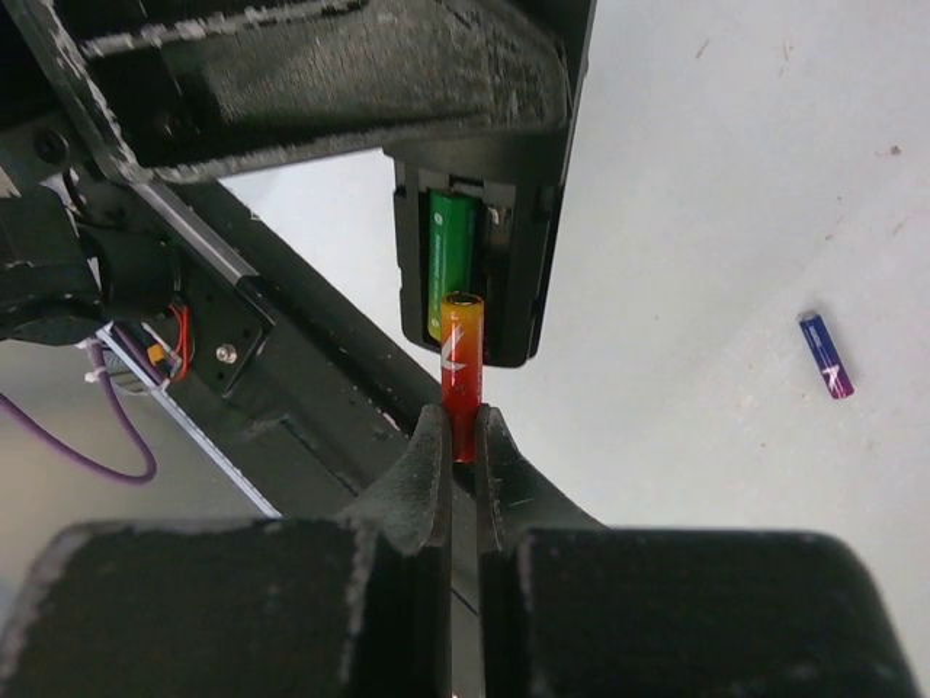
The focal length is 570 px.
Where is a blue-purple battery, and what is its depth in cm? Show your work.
Position in the image: (824, 352)
Edge pixels: (806, 313), (844, 397)
Apparent span = √((844 − 806)² + (397 − 313)²) = 92 px
Real span ≈ 4.5 cm
Distance = focal length × real span / apparent span = 570 × 4.5 / 92 = 27.9 cm
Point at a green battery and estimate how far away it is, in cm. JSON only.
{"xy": [454, 211], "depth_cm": 12.5}
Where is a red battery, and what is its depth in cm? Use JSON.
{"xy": [462, 309], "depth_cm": 13.3}
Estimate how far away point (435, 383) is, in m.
0.370
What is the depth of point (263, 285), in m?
0.400
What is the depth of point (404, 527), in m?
0.073
